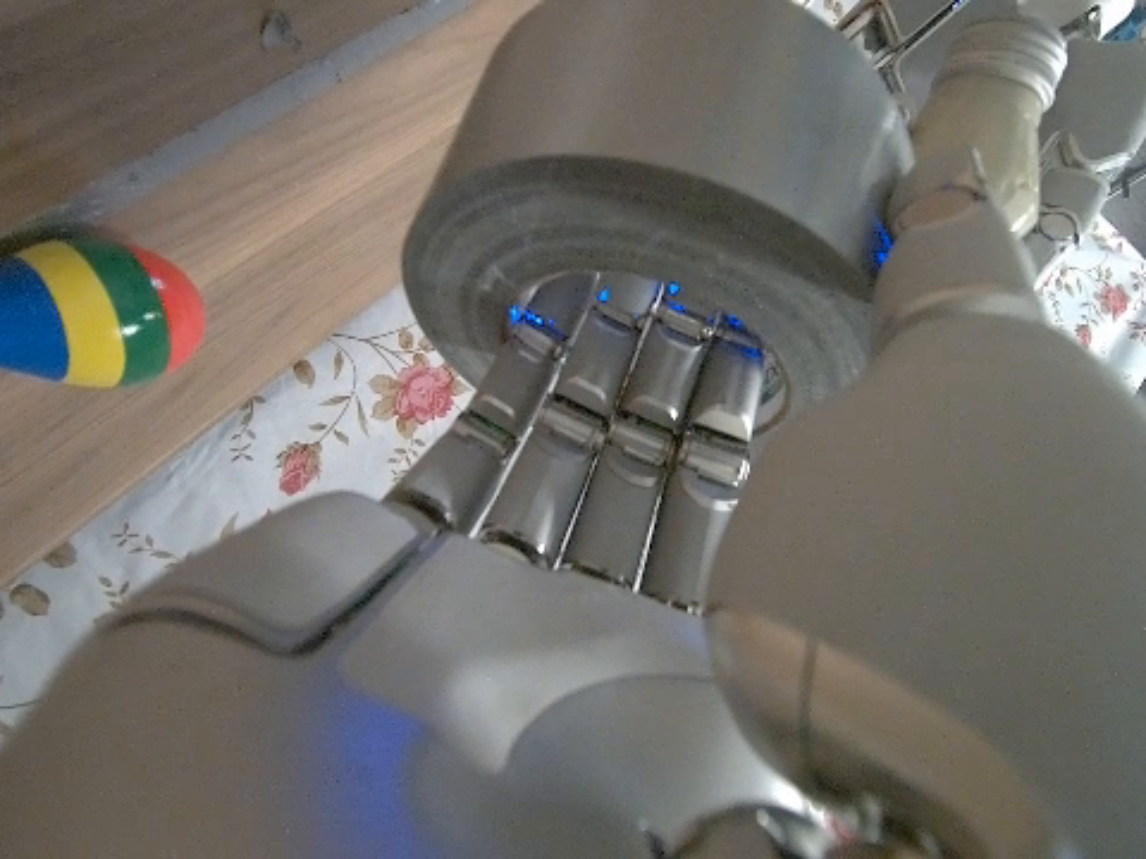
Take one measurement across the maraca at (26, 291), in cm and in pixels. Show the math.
Actual span ≈ 5.0 cm
Edges: (19, 371), (32, 236)
Span in the image = sqrt((32 - 19)^2 + (371 - 236)^2) = 136 px
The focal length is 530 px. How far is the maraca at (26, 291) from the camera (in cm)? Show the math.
Depth = focal length * actual span / span in the image = 530 * 5.0 / 136 = 19.5 cm
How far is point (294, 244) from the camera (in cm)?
34.8
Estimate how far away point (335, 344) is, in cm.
50.2
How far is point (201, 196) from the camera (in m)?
0.26
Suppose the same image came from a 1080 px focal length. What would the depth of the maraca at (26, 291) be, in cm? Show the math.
Depth = focal length * actual span / span in the image = 1080 * 5.0 / 136 = 39.7 cm
